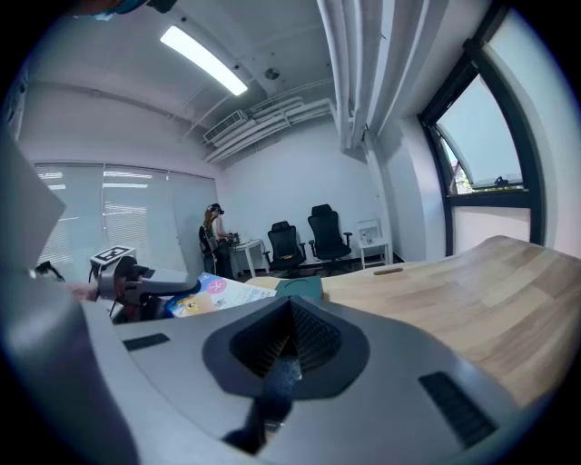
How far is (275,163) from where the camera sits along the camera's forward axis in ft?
8.42

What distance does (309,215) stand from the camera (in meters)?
2.46

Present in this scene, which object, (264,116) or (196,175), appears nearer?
(264,116)

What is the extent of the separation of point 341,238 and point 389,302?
2.05 meters

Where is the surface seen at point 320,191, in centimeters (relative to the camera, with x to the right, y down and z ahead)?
(52.2, -68.6, 234.8)

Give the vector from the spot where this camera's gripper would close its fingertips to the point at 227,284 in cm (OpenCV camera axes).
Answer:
(-8.5, 2.7, 7.6)

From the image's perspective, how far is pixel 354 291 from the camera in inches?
16.25

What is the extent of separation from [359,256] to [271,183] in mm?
2135

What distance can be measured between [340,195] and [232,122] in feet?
7.58

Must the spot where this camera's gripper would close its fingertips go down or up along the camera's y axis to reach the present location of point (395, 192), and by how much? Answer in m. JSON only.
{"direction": "up", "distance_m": 0.577}

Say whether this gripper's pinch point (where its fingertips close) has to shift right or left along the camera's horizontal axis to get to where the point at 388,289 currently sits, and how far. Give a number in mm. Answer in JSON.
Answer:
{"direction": "right", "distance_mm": 316}

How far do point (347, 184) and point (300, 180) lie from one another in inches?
32.67

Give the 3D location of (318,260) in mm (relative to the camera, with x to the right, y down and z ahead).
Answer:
(510, 560, 2468)

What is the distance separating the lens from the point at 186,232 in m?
2.15

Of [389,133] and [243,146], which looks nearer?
[389,133]

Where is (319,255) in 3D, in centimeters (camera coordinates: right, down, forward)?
(40.9, 36.9, 191.9)

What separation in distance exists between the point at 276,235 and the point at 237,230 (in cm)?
112.2

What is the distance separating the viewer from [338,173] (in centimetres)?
221.3

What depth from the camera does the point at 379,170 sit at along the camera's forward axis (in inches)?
62.11

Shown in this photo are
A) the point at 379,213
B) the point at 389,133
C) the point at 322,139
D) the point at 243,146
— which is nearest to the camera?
the point at 389,133

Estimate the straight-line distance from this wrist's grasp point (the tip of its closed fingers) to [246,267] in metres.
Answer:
3.25

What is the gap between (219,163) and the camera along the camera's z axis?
3.04 meters

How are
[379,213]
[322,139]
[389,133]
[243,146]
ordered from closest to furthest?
[389,133]
[379,213]
[322,139]
[243,146]

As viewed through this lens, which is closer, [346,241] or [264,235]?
[346,241]

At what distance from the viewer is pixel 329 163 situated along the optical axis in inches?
88.13

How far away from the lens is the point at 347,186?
2.19m

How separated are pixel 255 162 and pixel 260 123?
81.9 centimetres
